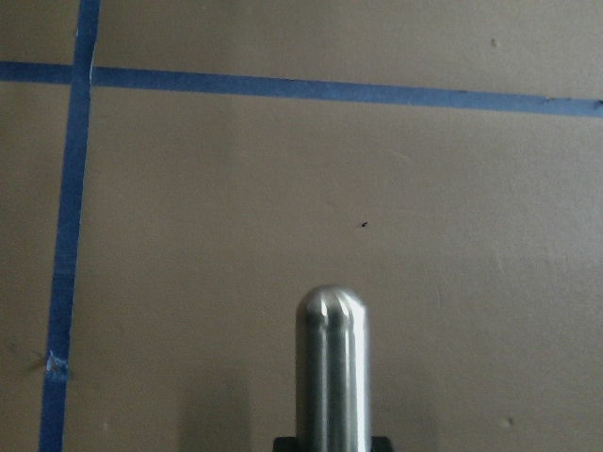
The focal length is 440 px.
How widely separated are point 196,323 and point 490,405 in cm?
14.2

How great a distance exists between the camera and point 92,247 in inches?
7.76

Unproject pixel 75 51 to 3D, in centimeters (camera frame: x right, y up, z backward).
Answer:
(-10.7, 8.4, -20.8)

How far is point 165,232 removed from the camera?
0.658 ft

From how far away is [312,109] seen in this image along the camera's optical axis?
0.706 ft

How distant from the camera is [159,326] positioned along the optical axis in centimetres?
19.5

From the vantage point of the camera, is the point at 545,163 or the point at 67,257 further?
the point at 545,163

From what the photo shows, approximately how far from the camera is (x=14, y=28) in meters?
0.206

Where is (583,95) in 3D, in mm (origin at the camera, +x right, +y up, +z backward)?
(149, 70, -230)

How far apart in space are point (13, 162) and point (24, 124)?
18 mm

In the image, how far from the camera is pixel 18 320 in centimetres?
19.1

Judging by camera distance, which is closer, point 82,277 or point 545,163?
point 82,277

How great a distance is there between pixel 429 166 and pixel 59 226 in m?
0.176

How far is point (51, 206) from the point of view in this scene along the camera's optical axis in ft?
0.649

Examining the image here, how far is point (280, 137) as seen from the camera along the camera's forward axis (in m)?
0.212

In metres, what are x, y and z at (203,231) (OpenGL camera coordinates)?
(-0.045, -0.001, -0.202)

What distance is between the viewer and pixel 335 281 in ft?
0.675

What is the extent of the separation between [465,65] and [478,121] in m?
0.031

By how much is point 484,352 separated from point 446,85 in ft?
0.439

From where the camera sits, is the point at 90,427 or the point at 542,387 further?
the point at 542,387

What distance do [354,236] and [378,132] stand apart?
2.12 inches
